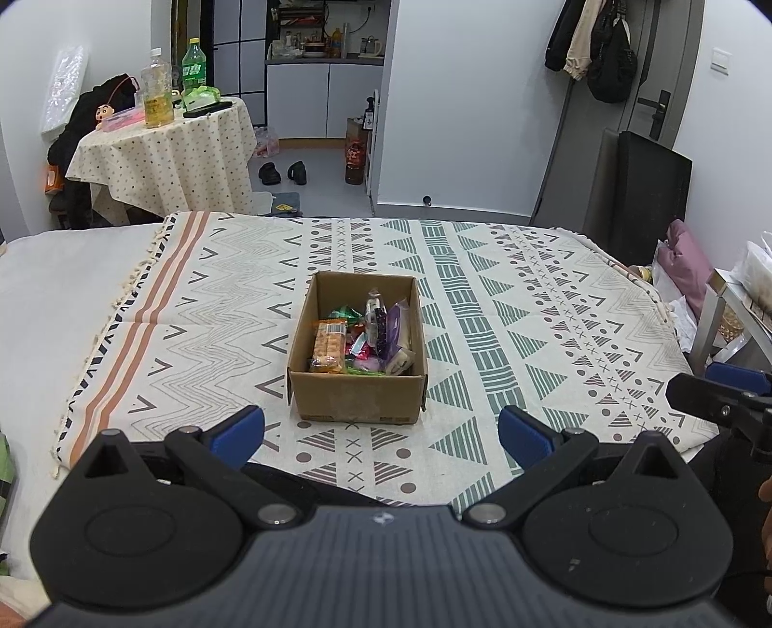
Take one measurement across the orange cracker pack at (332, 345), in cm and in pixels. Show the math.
True size ≈ 4.0 cm
Edges: (314, 345), (345, 346)
Size in the image = √((345 - 314)² + (346 - 345)²) = 31 px
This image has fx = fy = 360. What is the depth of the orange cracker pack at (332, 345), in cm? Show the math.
Depth = focal length × true size / size in the image = 360 × 4.0 / 31 = 46.5 cm
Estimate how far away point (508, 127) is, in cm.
150.8
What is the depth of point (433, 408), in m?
0.462
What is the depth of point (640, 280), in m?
0.687
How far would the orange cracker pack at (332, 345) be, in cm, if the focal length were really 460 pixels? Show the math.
Depth = focal length × true size / size in the image = 460 × 4.0 / 31 = 59.4 cm
